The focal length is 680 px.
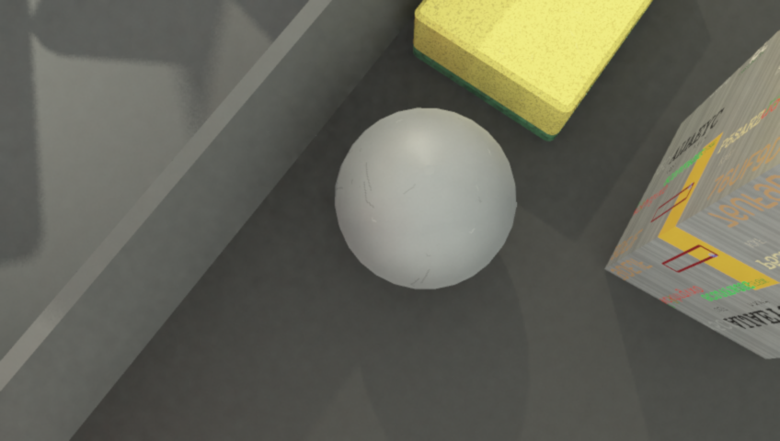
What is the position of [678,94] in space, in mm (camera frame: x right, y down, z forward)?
(127, -56, 297)

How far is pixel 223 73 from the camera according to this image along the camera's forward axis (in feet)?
0.98

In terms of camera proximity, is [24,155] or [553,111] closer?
[553,111]

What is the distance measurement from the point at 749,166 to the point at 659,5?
16.5 centimetres

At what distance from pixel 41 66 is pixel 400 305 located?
0.626 feet

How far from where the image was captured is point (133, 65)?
29.9 cm

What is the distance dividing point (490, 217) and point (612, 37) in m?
0.10

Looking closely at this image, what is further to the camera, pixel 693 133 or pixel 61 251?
pixel 61 251

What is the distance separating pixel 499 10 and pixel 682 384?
165mm

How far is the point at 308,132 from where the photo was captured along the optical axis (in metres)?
0.28

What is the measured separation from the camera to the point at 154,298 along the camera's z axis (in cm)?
25.0

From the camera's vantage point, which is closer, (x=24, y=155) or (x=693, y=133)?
(x=693, y=133)

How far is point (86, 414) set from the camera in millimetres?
262

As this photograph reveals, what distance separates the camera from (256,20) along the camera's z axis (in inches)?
11.98

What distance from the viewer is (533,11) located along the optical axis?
27.0 centimetres

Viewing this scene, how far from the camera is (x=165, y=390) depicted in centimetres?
26.7

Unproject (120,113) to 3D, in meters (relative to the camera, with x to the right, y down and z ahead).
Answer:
(-0.117, -0.047, 0.294)

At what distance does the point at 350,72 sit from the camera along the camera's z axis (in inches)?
11.13

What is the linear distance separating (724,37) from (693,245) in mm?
140

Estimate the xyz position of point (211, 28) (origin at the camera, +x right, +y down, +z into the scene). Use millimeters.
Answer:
(-80, -87, 303)
